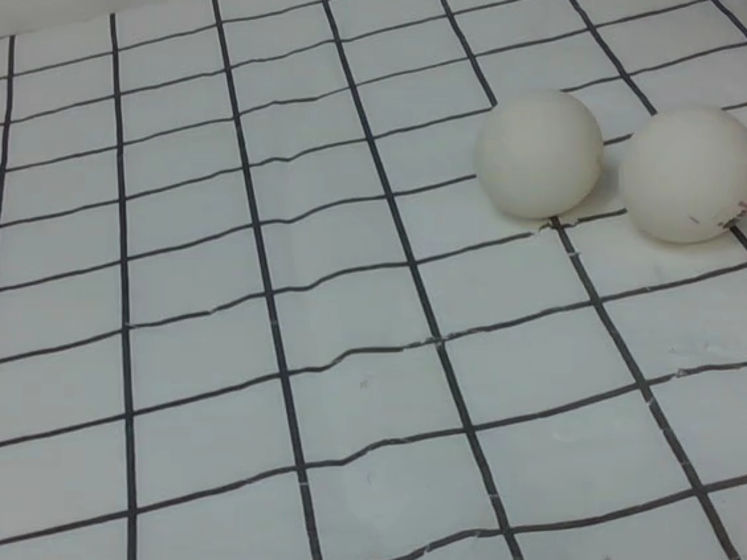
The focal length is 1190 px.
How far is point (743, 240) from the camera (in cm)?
36.4
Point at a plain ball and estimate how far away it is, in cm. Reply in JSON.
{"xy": [538, 138], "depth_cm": 37.3}
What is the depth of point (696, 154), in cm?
34.8
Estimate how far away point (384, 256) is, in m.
0.392
